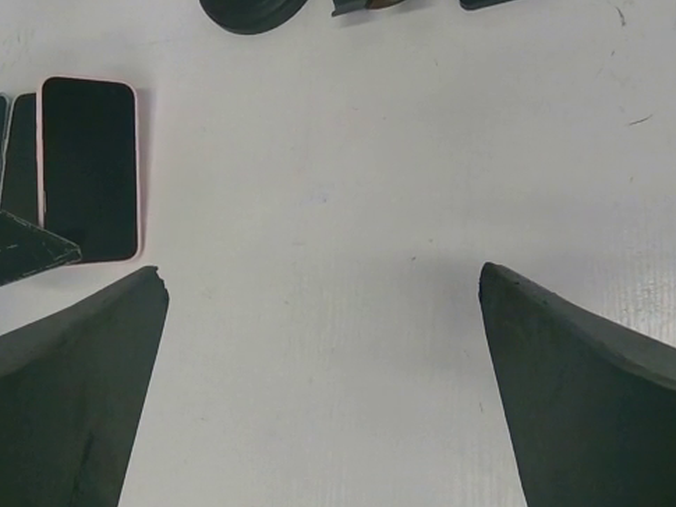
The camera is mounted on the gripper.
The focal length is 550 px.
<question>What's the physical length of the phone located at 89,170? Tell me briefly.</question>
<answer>around 148 mm</answer>
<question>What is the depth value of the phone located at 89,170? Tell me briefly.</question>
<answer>Depth: 440 mm.</answer>
